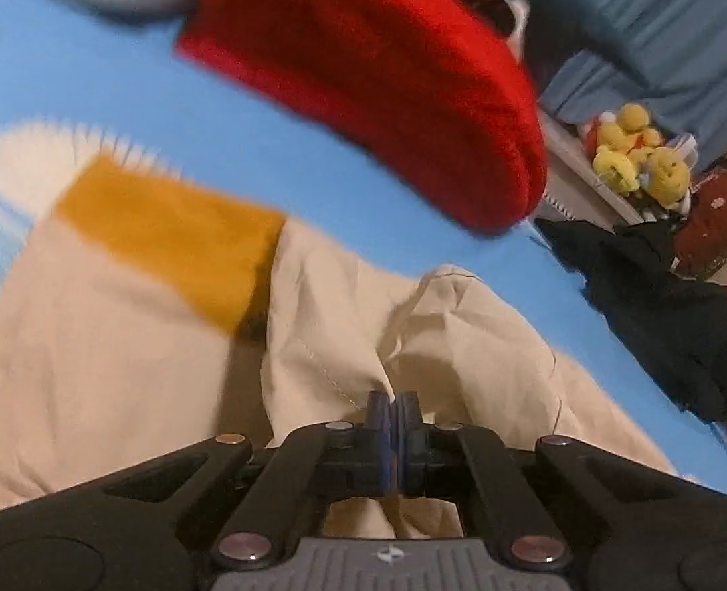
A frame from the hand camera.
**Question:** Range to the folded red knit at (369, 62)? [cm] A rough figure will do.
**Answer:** 56 cm

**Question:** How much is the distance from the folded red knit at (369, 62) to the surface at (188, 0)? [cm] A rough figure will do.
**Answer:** 26 cm

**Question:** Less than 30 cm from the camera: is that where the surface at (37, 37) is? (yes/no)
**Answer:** No

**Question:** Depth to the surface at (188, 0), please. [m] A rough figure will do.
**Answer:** 0.54 m

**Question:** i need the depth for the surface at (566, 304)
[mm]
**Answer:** 711 mm

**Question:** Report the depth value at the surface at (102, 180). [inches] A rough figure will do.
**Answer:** 12 in

